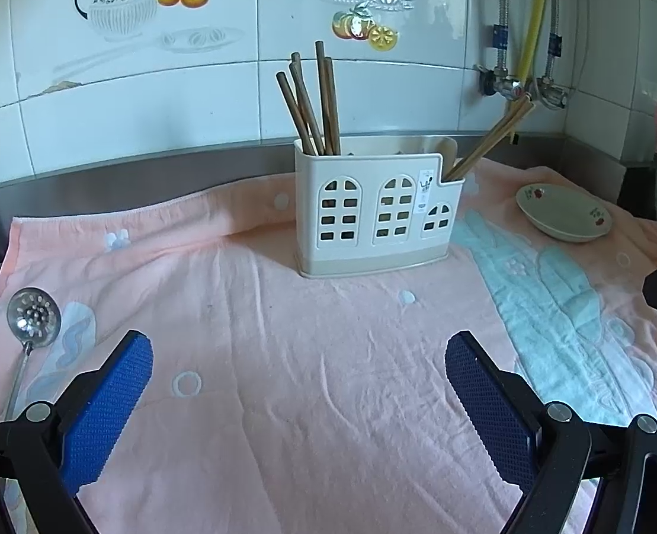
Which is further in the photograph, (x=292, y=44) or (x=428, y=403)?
(x=292, y=44)

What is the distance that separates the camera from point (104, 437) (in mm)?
69

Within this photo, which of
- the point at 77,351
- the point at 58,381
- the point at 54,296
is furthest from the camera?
the point at 54,296

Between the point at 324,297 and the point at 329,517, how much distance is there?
0.228 m

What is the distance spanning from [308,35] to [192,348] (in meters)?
0.398

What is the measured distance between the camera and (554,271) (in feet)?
1.426

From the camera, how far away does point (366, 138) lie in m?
0.397

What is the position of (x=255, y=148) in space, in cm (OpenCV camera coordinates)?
(-9.4, -15.3, 44.9)

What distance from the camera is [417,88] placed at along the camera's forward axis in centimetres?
49.6

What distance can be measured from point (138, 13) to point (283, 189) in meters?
0.304

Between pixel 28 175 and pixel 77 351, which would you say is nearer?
pixel 77 351

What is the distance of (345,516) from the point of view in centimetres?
20.2

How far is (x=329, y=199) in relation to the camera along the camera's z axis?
36.1 centimetres

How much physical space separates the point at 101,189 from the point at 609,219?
786 mm

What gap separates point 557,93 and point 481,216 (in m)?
0.278

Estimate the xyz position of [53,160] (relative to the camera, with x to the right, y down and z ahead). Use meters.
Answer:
(-0.368, -0.136, 0.372)

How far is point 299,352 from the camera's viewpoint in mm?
321

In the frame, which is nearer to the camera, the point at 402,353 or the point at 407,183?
the point at 402,353

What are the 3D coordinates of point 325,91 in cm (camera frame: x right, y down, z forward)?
(-0.1, -14.9, 28.6)

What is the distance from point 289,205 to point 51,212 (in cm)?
34.0

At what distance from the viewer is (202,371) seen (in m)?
0.294

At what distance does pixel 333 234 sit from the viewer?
0.388m

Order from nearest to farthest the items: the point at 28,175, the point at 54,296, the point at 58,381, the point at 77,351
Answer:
the point at 58,381 → the point at 77,351 → the point at 54,296 → the point at 28,175
